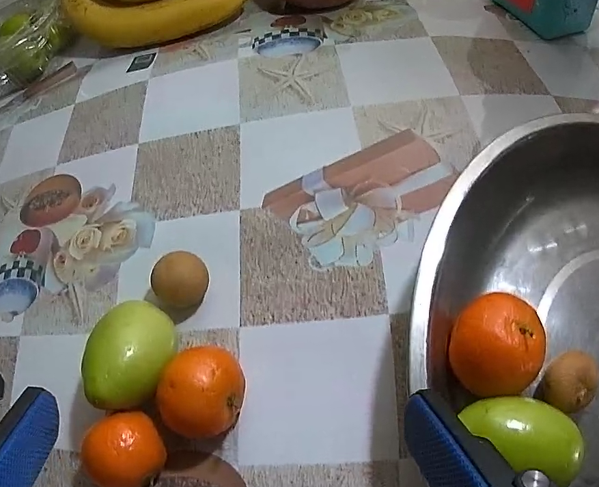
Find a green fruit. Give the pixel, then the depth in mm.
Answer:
(527, 439), 117 mm

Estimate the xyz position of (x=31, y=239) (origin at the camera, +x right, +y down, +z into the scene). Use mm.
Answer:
(-171, -5, 230)

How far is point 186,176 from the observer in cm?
23.2

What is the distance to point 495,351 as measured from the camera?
0.442 feet

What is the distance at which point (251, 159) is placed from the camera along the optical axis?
230 millimetres

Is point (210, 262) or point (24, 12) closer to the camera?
point (210, 262)

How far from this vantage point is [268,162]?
22.7cm

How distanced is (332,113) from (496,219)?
0.112 metres

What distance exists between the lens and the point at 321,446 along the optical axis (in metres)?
0.157

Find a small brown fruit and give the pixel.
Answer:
(569, 381)

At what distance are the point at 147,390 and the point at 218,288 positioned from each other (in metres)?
0.063

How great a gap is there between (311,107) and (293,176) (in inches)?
2.04

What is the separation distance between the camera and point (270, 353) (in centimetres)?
17.9

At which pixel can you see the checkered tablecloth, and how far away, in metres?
[298, 377], 0.172 metres

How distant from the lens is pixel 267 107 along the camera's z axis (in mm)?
247

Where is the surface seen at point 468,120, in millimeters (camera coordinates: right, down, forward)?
(99, -71, 222)

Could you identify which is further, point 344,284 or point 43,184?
point 43,184

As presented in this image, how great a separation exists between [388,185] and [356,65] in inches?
3.77

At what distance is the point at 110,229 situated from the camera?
223 mm
